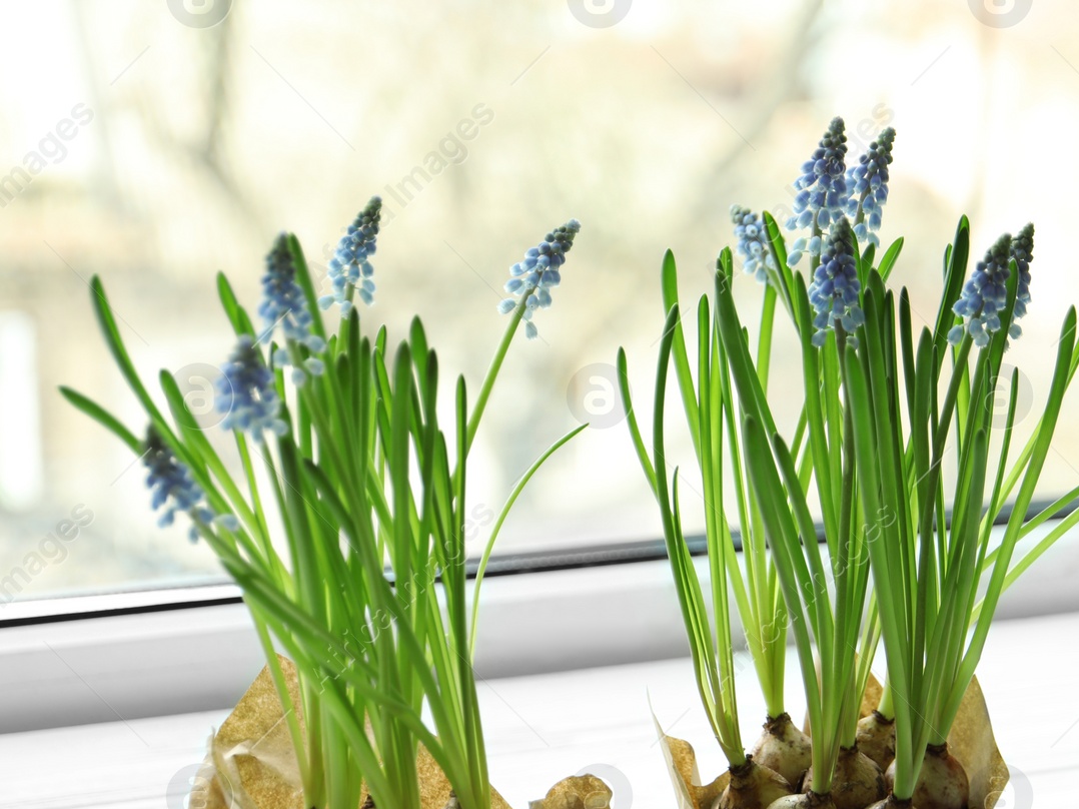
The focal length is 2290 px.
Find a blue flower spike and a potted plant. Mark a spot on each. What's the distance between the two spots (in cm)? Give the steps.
Blue flower spike: at (287, 314), depth: about 55.7 cm
Potted plant: at (856, 582), depth: about 63.0 cm
Offset in the image plane: about 15.4 cm
Depth offset = 63.0 - 55.7 = 7.3 cm
Distance = sqrt(offset in the image plane^2 + depth offset^2) = sqrt(15.4^2 + 7.3^2) = 17.0 cm
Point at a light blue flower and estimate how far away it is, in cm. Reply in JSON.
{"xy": [821, 192], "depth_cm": 60.6}
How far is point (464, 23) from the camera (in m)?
0.92
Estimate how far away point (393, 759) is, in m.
0.61
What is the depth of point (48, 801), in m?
0.84
